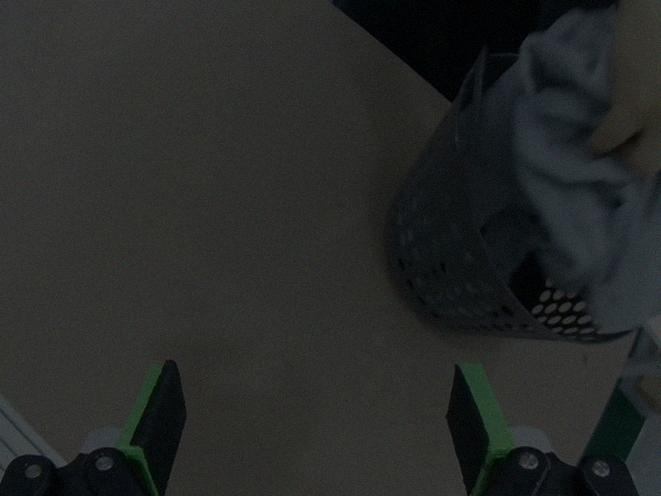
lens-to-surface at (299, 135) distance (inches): 19.7
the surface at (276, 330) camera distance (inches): 17.5
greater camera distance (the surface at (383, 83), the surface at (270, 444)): surface at (383, 83)
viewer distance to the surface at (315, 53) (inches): 21.1
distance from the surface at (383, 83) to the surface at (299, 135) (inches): 5.3
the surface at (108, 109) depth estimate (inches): 17.8
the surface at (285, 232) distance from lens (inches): 18.5
